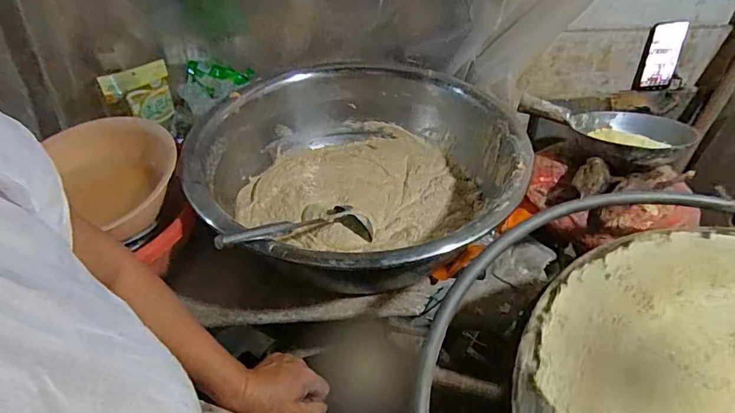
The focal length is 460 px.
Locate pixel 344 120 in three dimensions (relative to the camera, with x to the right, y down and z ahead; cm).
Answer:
(-5.5, -20.4, 108.5)

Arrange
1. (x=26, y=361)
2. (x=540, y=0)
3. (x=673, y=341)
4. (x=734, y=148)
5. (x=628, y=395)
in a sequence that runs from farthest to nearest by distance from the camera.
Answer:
(x=734, y=148) → (x=540, y=0) → (x=673, y=341) → (x=628, y=395) → (x=26, y=361)

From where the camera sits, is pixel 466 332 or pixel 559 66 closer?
pixel 466 332

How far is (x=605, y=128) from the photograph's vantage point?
99.8cm

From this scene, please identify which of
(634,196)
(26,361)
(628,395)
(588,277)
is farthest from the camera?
(634,196)

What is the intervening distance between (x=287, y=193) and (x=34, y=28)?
61.4cm

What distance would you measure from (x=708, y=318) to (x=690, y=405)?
0.118m

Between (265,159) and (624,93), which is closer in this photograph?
(265,159)

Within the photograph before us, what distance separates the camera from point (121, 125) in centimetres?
83.5

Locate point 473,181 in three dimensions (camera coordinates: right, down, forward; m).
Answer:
(0.219, -0.052, 0.946)

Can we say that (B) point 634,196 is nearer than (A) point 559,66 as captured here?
Yes

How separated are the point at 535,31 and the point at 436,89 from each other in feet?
0.845

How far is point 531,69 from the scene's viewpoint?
3.581ft

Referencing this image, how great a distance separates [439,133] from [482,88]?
0.441ft

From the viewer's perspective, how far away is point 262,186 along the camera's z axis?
930 mm

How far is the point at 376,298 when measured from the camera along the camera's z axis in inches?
30.33

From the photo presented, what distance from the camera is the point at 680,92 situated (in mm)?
1125

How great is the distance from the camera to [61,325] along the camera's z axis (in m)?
0.224

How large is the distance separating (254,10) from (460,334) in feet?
2.611

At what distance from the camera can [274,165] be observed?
1.027 metres

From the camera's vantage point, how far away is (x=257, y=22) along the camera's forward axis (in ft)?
3.325

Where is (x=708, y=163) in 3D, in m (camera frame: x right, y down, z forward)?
(0.826, -0.104, 1.115)

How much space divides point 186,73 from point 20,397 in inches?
38.24
